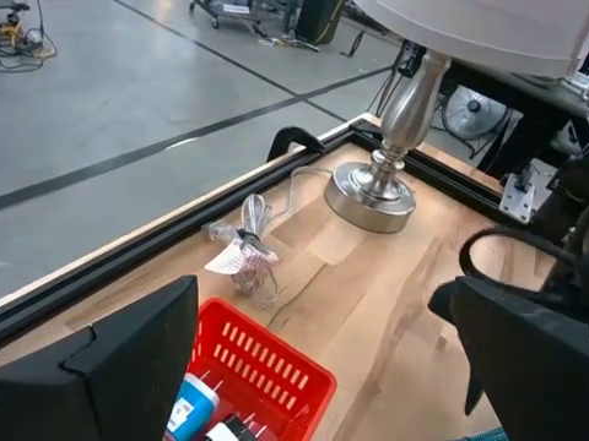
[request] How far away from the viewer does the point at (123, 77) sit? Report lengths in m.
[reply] 2.64 m
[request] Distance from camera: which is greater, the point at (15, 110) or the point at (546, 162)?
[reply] the point at (15, 110)
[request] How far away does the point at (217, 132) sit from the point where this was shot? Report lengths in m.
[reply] 2.42 m
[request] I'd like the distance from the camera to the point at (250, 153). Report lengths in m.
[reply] 2.34 m
